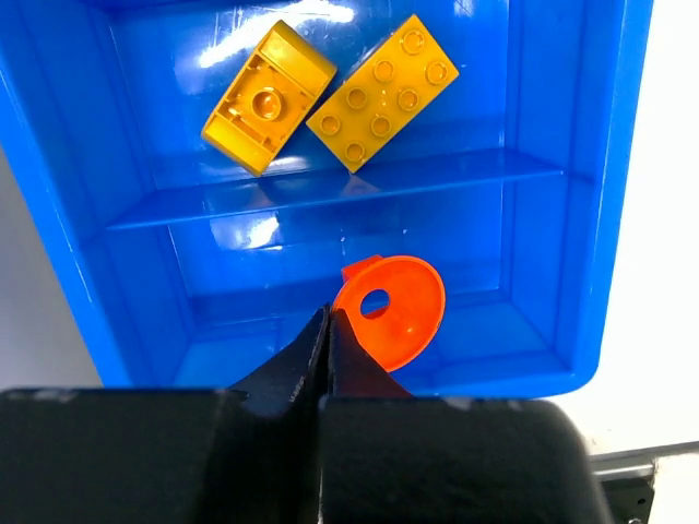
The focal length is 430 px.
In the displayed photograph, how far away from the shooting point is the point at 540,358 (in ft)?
0.63

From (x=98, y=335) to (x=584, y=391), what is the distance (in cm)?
29.7

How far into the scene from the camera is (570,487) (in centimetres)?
3.0

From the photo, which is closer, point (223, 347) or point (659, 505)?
point (223, 347)

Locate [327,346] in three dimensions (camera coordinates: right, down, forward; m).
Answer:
(-0.005, 0.021, 0.110)

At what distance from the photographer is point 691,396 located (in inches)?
11.90

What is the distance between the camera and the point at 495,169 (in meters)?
0.18

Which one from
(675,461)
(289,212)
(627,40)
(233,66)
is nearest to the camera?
(627,40)

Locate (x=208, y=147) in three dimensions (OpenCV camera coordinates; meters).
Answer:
(-0.069, -0.057, 0.209)

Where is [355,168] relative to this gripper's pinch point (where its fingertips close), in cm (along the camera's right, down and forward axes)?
(0.9, -6.2, 5.0)

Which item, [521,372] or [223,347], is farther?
[223,347]

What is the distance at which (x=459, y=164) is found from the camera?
0.20m

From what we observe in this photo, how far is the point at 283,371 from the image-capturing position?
9.0 centimetres

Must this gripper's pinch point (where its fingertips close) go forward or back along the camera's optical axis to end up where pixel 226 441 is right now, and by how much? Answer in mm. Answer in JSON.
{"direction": "back", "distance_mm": 109}

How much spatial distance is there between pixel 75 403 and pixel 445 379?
0.17 metres

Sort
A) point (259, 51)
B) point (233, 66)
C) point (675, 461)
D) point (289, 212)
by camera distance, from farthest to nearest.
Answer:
point (675, 461), point (289, 212), point (233, 66), point (259, 51)

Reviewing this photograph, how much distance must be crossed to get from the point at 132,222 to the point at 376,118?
0.11 metres

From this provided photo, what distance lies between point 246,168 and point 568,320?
15.8 centimetres

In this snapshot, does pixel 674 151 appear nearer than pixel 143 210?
No

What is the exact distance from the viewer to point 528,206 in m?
0.20

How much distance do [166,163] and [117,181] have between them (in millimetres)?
38

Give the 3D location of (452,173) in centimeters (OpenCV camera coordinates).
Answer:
(4.5, -3.9, 18.3)

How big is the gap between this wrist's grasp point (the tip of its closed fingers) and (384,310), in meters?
0.03

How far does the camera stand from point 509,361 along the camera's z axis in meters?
0.19

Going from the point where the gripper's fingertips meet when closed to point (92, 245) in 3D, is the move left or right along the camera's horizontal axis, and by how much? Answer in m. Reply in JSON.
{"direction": "left", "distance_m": 0.085}

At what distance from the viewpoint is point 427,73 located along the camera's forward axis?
0.18 m

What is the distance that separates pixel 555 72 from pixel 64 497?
7.47 inches
